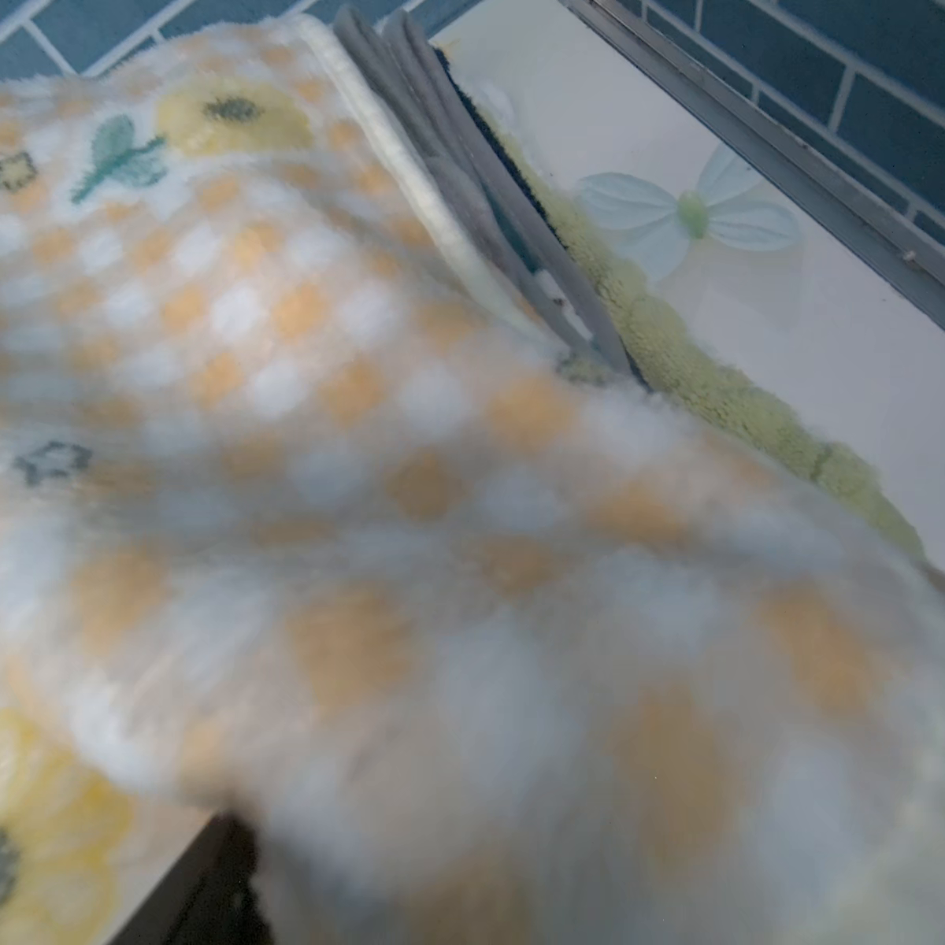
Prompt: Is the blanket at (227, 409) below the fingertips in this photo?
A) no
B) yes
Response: A

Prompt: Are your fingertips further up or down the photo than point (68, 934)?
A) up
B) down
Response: A

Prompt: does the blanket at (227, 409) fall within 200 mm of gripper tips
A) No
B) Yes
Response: B

